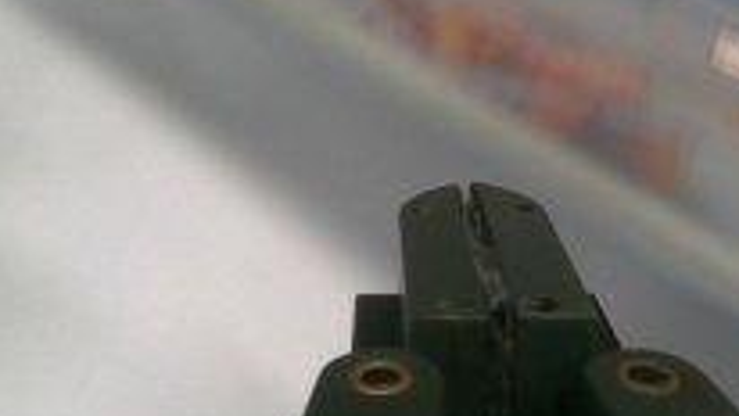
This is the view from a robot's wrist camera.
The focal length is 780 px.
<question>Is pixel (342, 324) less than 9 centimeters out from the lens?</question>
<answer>No.</answer>
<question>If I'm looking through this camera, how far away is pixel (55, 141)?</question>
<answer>23.1 centimeters.</answer>
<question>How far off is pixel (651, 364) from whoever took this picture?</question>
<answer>7.4 centimeters.</answer>
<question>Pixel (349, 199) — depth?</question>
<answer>20.9 centimeters.</answer>
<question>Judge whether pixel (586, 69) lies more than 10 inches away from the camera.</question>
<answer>No.</answer>
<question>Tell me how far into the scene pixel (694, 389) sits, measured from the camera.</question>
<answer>7.0 centimeters.</answer>
